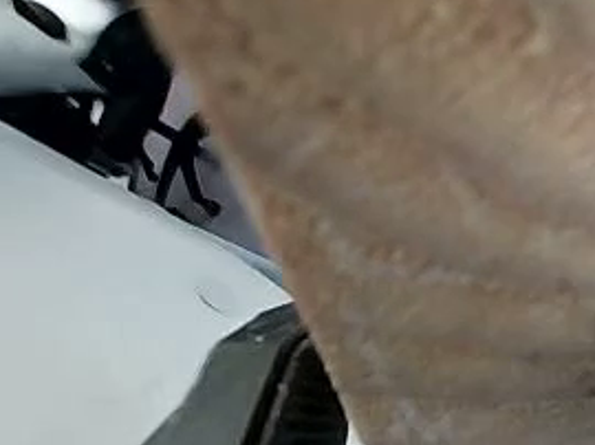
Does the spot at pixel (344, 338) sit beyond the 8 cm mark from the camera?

No.

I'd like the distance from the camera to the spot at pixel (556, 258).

That's 5.8 cm.

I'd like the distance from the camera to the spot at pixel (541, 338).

Close to 6.4 cm.

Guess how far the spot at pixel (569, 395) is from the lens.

Looks like 7.0 cm.

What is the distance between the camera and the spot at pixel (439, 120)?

It's 5.4 cm away.

